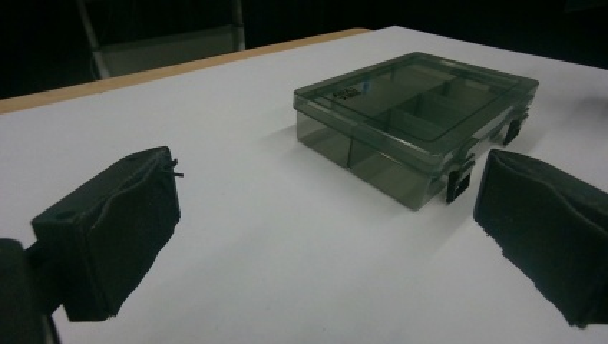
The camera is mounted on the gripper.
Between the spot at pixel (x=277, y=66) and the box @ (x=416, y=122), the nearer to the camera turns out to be the box @ (x=416, y=122).
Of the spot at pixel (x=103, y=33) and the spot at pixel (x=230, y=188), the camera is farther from the spot at pixel (x=103, y=33).
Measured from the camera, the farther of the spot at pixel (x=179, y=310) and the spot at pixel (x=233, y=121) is the spot at pixel (x=233, y=121).
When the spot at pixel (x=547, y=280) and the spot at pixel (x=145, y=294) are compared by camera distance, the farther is the spot at pixel (x=145, y=294).
